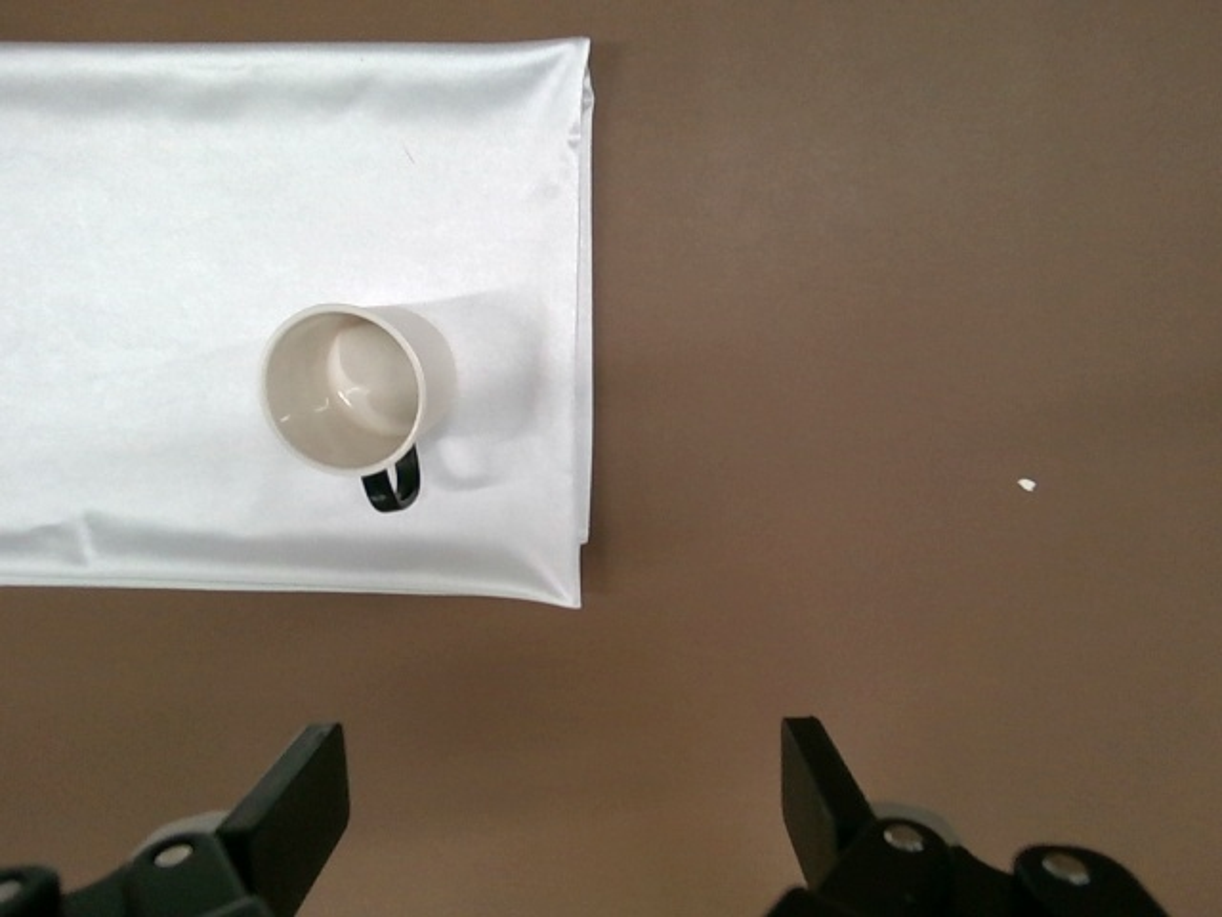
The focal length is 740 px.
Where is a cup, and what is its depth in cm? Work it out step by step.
Location: (358, 377)
Edges: (325, 468), (382, 306)
Size in the image = sqrt((382 - 325)^2 + (468 - 306)^2) = 172 px
Physical size: about 10.2 cm
Distance = focal length * physical size / size in the image = 740 * 10.2 / 172 = 43.9 cm
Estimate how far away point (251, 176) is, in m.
0.458
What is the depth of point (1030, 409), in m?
0.470
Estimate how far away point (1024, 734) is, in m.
0.522
